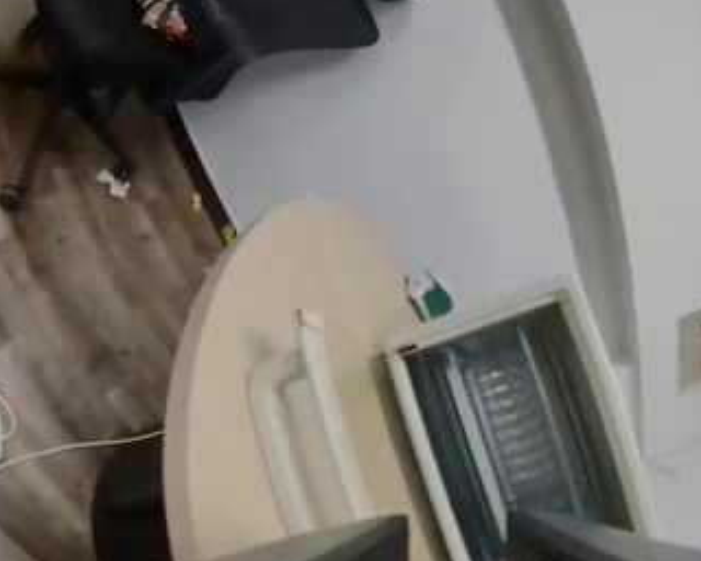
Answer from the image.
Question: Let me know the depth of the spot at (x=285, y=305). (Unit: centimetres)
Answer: approximately 29.1 centimetres

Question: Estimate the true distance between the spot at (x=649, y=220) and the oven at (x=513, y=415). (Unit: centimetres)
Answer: approximately 93.2 centimetres

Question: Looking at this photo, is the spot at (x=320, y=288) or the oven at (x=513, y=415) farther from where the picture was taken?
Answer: the oven at (x=513, y=415)

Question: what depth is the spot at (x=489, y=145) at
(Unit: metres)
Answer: approximately 1.053 metres

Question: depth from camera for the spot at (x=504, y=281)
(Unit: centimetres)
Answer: approximately 116.8 centimetres

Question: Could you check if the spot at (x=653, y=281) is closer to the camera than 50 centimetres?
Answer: no

